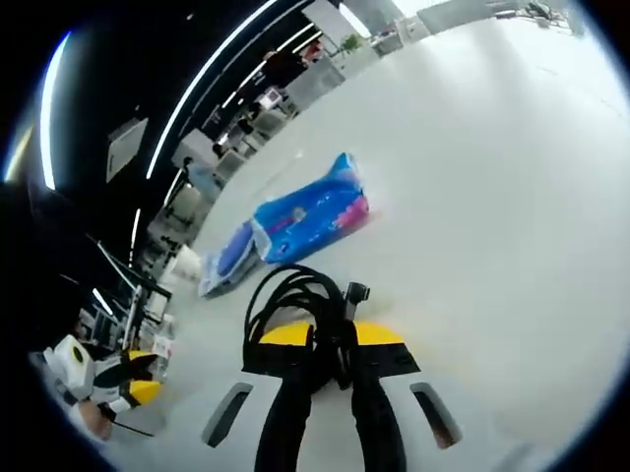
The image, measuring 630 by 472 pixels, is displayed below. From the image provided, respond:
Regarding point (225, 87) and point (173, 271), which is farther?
point (225, 87)

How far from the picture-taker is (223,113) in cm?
283.6

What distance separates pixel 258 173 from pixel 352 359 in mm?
613

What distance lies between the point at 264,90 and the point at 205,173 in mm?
1784

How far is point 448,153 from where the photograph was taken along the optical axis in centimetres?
14.8

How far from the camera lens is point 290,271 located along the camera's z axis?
0.660ft

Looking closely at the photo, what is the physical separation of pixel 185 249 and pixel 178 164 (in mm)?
5110

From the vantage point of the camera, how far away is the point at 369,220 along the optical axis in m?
0.169

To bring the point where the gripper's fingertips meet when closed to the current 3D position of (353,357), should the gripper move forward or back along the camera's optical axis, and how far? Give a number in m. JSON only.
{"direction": "back", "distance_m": 0.051}

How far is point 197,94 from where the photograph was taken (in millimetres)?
3396

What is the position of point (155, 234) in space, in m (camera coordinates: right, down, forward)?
(-4.208, 0.097, 3.834)

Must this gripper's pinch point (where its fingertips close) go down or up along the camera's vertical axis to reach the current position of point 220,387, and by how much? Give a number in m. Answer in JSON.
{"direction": "down", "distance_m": 0.125}

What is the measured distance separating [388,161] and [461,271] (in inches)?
5.46

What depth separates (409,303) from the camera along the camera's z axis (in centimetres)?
10.8

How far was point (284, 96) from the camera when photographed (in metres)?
2.864

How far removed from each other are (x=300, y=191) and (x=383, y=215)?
0.101 meters

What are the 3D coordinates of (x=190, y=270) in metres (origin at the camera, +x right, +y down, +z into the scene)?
(-0.267, 0.079, 0.341)

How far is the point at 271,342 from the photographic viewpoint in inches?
3.21

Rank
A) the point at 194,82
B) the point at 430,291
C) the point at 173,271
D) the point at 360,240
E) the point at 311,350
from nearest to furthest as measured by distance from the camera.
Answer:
the point at 311,350 < the point at 430,291 < the point at 360,240 < the point at 173,271 < the point at 194,82

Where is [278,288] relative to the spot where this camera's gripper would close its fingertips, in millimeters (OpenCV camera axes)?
(-57, 0, 61)

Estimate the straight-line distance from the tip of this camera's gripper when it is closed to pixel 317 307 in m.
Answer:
0.018

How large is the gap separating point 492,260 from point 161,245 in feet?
18.407

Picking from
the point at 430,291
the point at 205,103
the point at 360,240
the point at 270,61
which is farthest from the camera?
the point at 205,103

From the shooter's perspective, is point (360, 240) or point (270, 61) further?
point (270, 61)

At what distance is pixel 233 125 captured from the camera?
9.967 feet

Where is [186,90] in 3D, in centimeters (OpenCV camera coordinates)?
(-283.9, -283.8, 278.0)

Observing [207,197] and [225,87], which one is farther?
[225,87]
